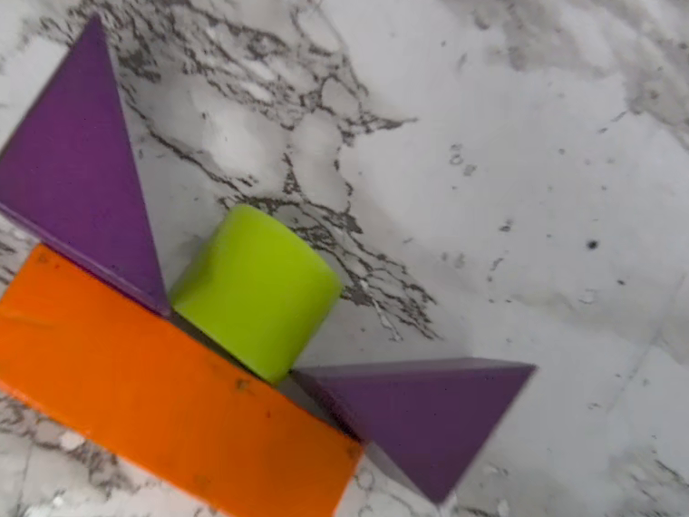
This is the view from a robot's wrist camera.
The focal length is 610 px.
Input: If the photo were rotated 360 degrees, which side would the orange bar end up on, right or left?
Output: left
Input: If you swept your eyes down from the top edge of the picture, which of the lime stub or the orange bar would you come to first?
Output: the lime stub
